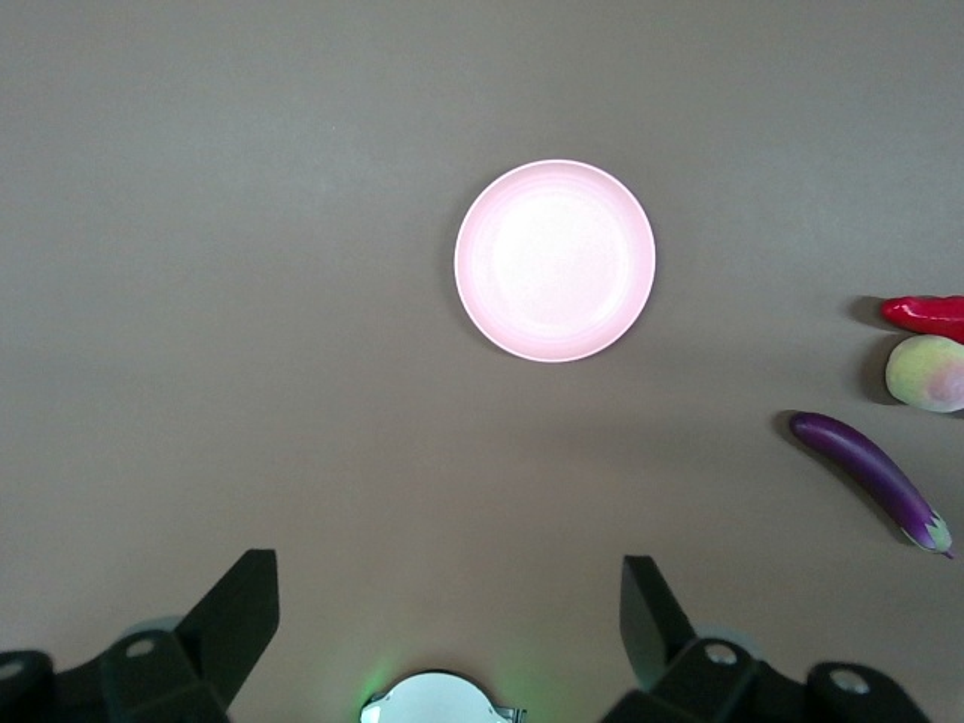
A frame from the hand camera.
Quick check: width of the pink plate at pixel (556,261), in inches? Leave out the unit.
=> 7.8
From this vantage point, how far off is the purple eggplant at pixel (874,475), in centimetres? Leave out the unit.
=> 59.1
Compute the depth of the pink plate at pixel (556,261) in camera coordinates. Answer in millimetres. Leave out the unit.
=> 594
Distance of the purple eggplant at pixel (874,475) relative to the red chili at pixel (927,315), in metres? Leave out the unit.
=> 0.166
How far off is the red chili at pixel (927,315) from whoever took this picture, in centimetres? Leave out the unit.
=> 56.4
